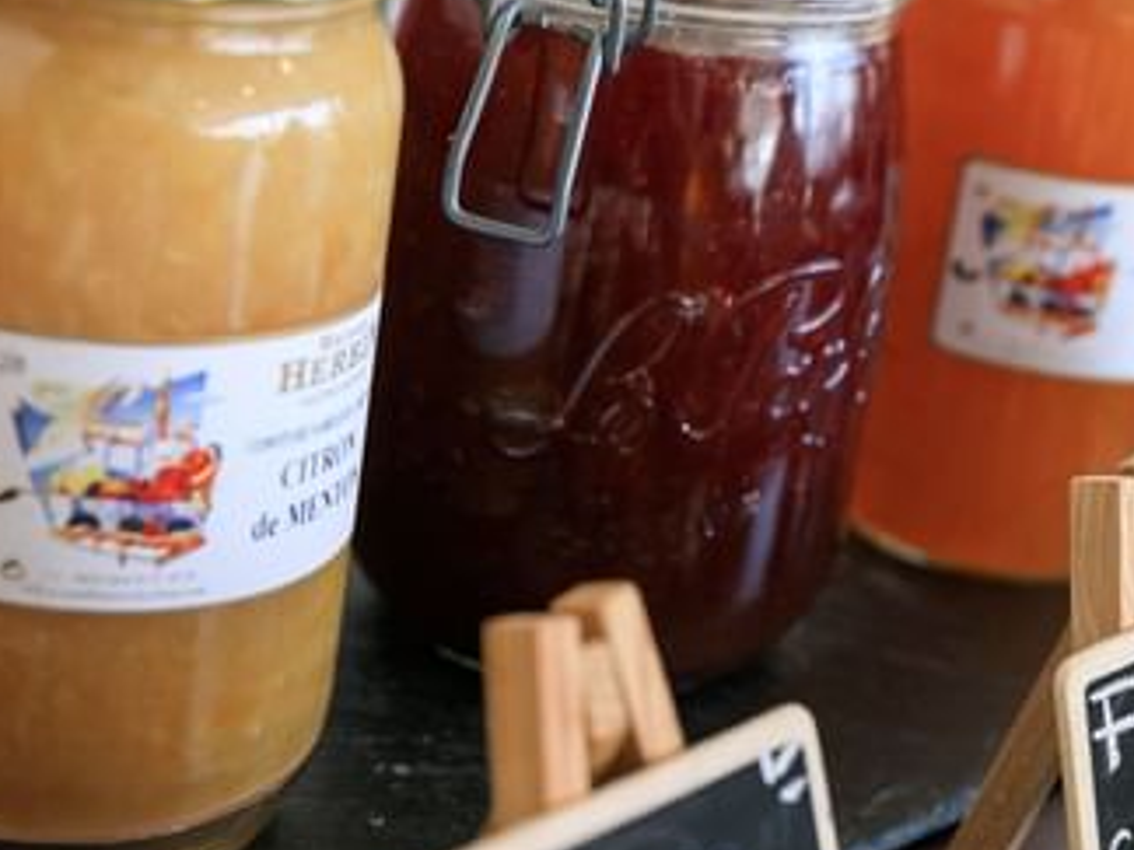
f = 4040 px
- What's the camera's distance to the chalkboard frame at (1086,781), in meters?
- Around 0.683 meters.
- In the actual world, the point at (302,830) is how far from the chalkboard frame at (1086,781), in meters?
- Close to 0.152 meters.
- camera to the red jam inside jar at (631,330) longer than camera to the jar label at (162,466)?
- yep
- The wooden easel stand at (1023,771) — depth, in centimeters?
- It's roughly 73.6 centimeters from the lens.
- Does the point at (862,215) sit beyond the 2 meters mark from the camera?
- nope
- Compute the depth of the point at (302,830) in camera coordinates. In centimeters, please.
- It's about 74.1 centimeters away.
